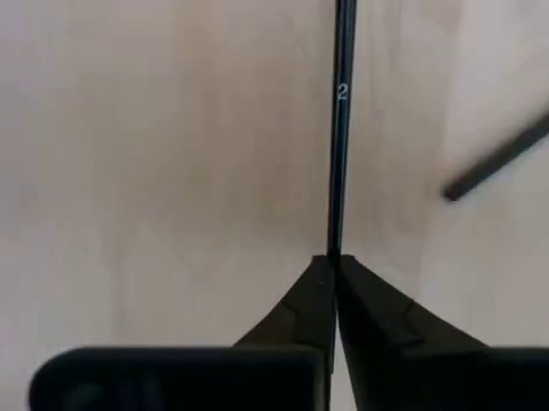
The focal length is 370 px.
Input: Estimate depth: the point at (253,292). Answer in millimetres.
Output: 125 mm
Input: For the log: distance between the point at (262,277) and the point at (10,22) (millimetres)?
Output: 102 mm
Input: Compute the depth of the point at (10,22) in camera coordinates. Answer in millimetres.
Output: 104 mm
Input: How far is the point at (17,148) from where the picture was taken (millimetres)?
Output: 115 mm
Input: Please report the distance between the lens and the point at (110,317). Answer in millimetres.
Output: 131 mm
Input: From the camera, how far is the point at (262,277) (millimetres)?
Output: 123 mm
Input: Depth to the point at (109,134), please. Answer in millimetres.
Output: 112 mm
